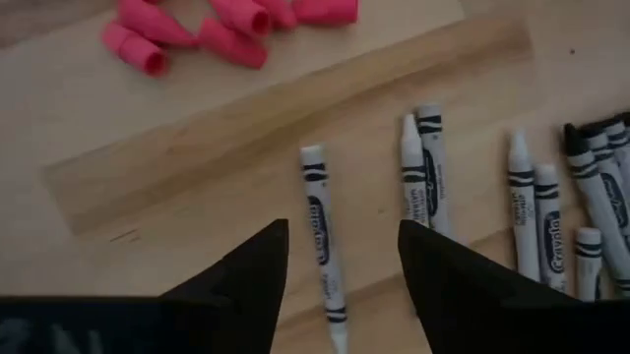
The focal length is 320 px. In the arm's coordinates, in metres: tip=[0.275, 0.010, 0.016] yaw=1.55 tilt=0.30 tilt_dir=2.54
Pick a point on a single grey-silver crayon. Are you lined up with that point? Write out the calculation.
Single grey-silver crayon: pixel (322, 241)
Spot straight below the gripper: (332, 221)
Offset right in the image ≈ -0.005 m
Offset up in the image ≈ -0.008 m
Image right, in the arm's axes = (cos(yaw), sin(yaw)) = (cos(1.55), sin(1.55)) = (0.021, 1.000)
Image up, in the arm's axes = (-sin(yaw), cos(yaw)) = (-1.000, 0.021)
Move = offset right * image right + offset up * image up = -0.005 * (0.021, 1.000) + (-0.008) * (-1.000, 0.021) = (0.008, -0.005) m
New position = tip + move = (0.275, 0.010) + (0.008, -0.005) = (0.283, 0.005) m
Length of the move = sqrt(0.008^2 + (-0.005)^2) = 0.009 m
Lined up (within 0.02 m)? 0.009 < 0.02, so yes
